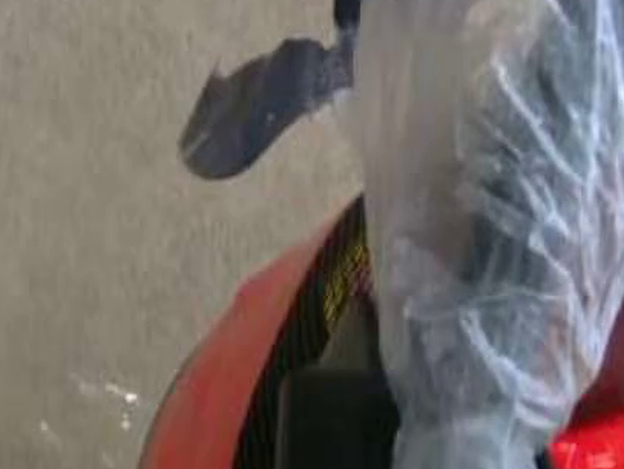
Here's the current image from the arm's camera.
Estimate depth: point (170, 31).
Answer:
About 63.5 centimetres
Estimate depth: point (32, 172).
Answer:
About 51.6 centimetres
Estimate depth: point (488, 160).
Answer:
About 8.4 centimetres
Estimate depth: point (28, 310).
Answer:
About 48.4 centimetres
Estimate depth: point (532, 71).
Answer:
About 8.4 centimetres
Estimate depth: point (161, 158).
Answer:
About 58.9 centimetres
